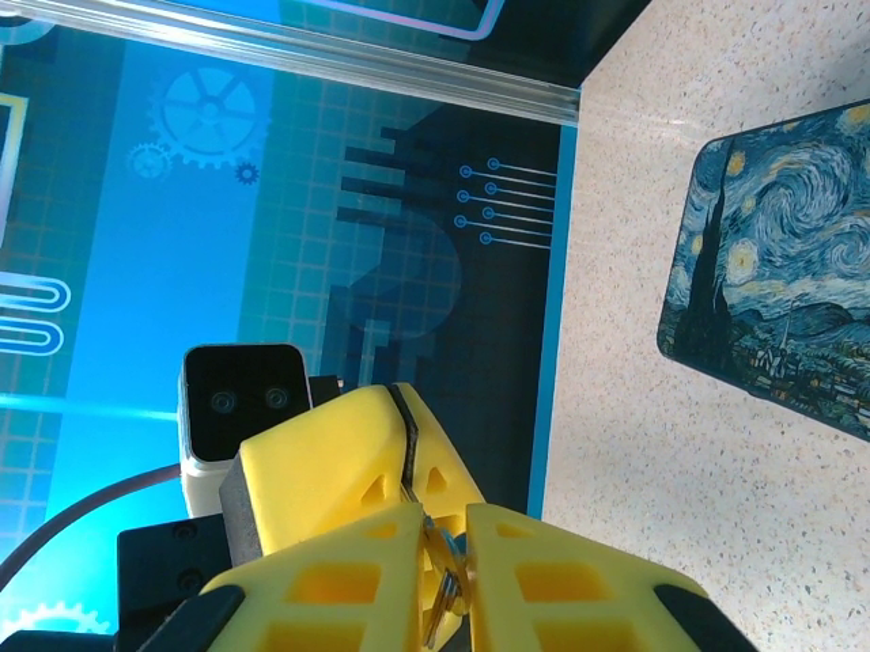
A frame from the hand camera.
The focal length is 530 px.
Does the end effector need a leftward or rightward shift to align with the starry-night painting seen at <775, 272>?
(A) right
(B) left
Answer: A
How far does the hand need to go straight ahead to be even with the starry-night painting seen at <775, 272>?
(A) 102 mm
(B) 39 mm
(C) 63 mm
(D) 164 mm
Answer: D
